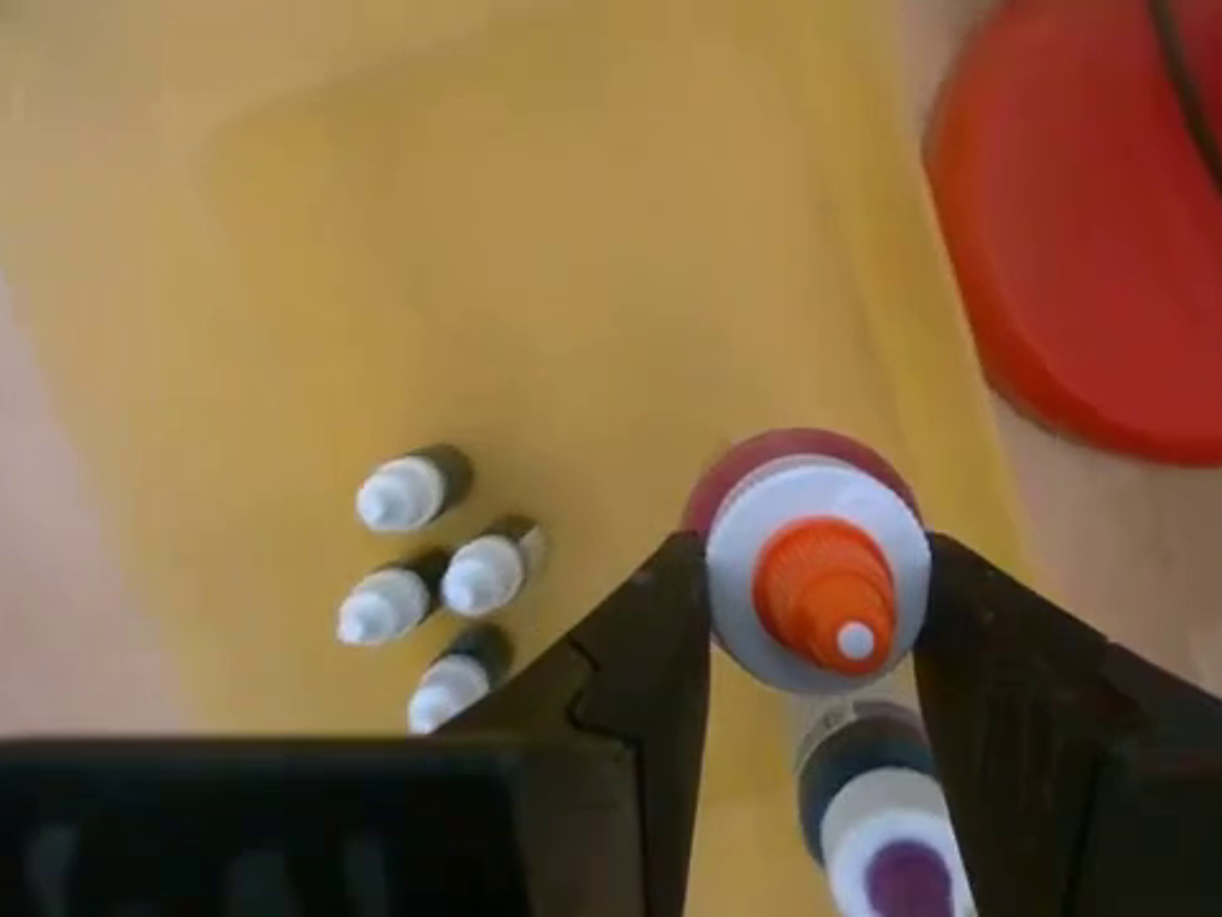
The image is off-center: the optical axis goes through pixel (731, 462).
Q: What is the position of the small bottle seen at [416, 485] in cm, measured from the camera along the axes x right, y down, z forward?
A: (-7.5, 0.6, 19.9)
